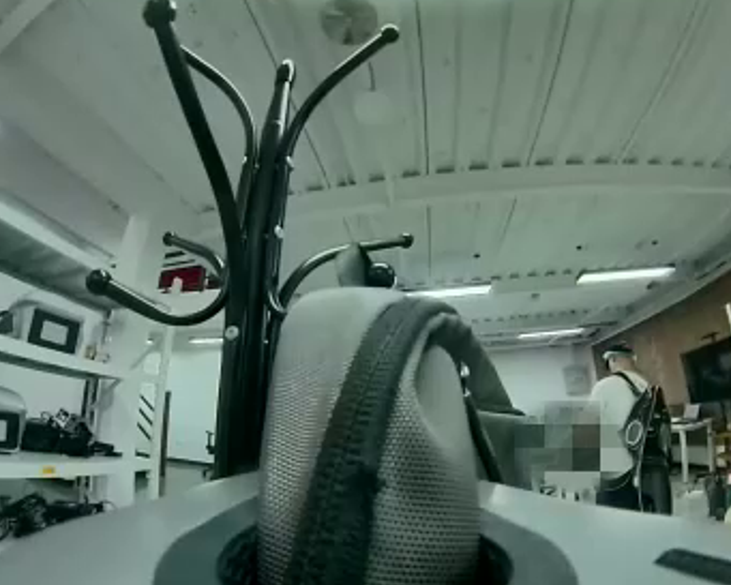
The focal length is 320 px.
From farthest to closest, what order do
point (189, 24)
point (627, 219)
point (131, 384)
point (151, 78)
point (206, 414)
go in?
point (206, 414) → point (627, 219) → point (131, 384) → point (151, 78) → point (189, 24)

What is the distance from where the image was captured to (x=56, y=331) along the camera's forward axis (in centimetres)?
98.4

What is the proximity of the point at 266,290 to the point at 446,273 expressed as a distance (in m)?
3.626

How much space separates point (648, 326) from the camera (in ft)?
13.750

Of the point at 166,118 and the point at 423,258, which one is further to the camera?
the point at 423,258

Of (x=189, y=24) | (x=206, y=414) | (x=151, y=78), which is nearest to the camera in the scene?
(x=189, y=24)

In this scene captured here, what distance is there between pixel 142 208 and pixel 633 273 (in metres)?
4.405

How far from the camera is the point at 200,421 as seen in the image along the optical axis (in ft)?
13.477

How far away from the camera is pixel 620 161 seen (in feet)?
6.449

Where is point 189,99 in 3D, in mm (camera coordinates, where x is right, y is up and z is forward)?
(-112, 127, 177)

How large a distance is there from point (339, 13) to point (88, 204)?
215.9 centimetres

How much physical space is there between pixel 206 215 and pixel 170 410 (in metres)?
3.385

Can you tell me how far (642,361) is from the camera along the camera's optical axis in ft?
13.830

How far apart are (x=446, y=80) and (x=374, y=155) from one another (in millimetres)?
676

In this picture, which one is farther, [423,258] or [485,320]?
[485,320]

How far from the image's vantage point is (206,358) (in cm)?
431.3

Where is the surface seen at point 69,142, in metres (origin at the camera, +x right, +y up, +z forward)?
(-1.731, 0.922, 1.398)

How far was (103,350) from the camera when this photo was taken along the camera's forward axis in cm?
150.6

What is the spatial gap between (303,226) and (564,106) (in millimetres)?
2109

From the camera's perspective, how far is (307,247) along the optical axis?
3068 millimetres

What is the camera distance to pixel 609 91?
4.812ft

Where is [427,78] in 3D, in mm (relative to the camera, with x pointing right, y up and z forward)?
(332, 1122, 1520)
